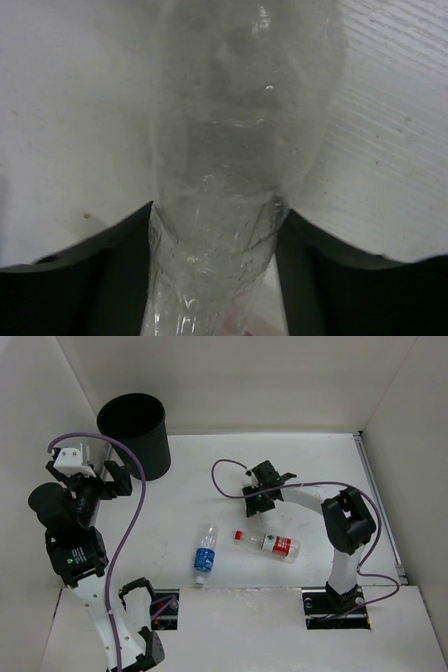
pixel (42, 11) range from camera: 0.138 m.
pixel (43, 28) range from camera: 0.141 m.
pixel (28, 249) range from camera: 0.235 m.
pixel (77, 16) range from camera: 0.135 m.
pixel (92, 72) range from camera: 0.147 m.
